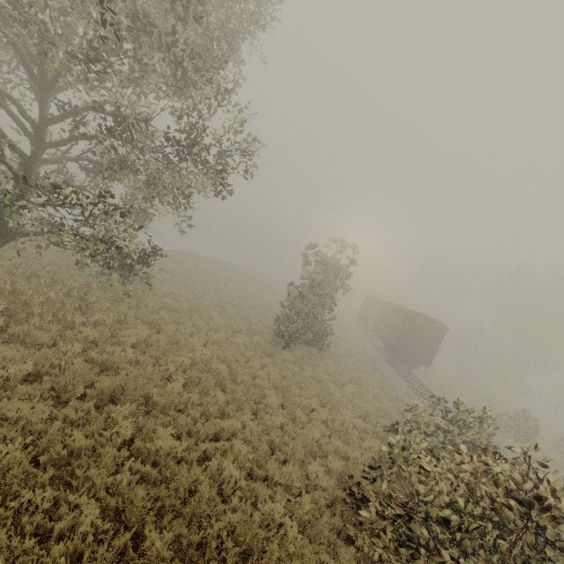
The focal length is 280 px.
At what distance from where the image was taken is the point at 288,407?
10086mm

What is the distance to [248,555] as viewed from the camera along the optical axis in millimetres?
4992

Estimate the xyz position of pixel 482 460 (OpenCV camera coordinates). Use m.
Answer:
(3.13, 2.79, 4.40)

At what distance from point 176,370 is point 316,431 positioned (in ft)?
16.2

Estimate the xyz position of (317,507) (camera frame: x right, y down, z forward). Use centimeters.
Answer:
(81, 512, 641)

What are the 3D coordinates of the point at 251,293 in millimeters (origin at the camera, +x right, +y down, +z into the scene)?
(-3221, 1167, 29875)

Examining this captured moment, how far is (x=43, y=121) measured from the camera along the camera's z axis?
27.8 ft

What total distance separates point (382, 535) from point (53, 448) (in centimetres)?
585

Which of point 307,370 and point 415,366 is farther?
point 415,366

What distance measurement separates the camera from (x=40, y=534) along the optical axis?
4.05 meters

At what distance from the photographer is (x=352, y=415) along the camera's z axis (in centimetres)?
1182

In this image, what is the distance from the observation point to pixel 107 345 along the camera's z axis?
888 cm

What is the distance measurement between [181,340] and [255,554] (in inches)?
313

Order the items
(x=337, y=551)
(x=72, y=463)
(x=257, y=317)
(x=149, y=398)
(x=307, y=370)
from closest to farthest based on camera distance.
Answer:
1. (x=72, y=463)
2. (x=337, y=551)
3. (x=149, y=398)
4. (x=307, y=370)
5. (x=257, y=317)

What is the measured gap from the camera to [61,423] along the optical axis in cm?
559

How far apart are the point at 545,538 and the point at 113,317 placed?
476 inches

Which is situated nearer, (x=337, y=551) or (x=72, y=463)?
(x=72, y=463)

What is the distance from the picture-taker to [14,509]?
392 cm

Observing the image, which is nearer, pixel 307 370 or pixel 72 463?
pixel 72 463

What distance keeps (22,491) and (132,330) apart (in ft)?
20.6

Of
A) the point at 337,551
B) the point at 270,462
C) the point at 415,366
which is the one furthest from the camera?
the point at 415,366

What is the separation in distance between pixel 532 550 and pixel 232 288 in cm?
2456

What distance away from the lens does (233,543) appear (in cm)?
502
